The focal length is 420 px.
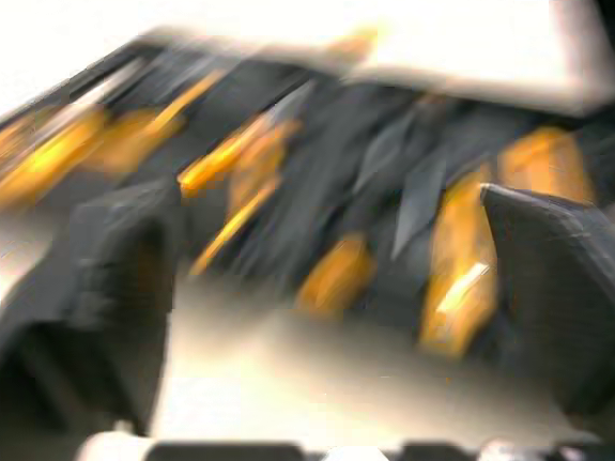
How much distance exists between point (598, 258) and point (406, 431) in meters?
0.118

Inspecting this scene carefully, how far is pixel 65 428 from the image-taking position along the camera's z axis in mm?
63

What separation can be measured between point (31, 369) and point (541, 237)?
0.083 meters

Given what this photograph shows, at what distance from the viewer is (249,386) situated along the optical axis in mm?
171

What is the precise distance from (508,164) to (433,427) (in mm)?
143

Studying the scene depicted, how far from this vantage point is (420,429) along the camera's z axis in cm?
15.7

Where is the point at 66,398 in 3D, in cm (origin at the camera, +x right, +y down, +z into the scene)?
(-3.6, 2.5, 6.3)

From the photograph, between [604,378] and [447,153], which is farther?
[447,153]

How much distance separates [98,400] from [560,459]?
6.8 centimetres

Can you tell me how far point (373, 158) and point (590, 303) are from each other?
0.174 m

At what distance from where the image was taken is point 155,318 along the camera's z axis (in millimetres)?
77

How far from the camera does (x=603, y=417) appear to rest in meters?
0.066

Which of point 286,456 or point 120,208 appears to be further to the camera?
point 120,208

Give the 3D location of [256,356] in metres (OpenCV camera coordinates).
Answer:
(-0.022, 0.053, 0.178)

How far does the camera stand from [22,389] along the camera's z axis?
2.18 inches

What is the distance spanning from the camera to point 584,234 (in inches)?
2.60

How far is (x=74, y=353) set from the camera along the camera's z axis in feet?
0.199

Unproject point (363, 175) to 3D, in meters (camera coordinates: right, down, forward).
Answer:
(0.029, -0.029, 0.220)

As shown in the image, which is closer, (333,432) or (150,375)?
(150,375)

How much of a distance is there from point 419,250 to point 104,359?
15.3 centimetres

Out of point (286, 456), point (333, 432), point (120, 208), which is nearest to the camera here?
point (286, 456)

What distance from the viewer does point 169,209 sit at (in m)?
0.084

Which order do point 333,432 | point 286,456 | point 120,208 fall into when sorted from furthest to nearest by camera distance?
1. point 333,432
2. point 120,208
3. point 286,456
